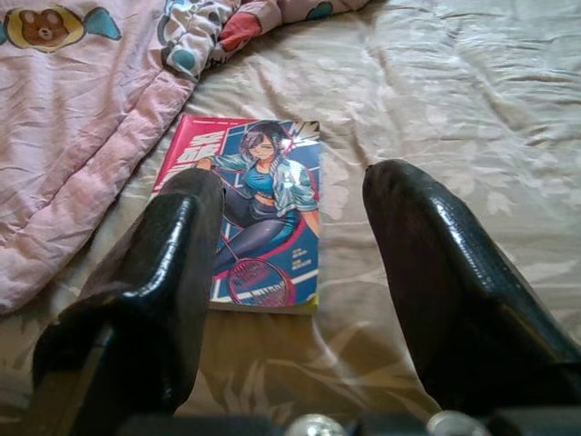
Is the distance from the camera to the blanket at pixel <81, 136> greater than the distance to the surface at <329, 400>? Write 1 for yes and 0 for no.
1
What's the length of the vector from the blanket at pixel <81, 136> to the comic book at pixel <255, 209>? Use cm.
approx. 18.5 cm
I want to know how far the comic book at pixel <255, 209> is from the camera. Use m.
approx. 0.315 m
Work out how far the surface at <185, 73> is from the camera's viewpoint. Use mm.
approx. 423 mm
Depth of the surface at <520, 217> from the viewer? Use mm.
approx. 336 mm
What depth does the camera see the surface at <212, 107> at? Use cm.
approx. 42.4 cm
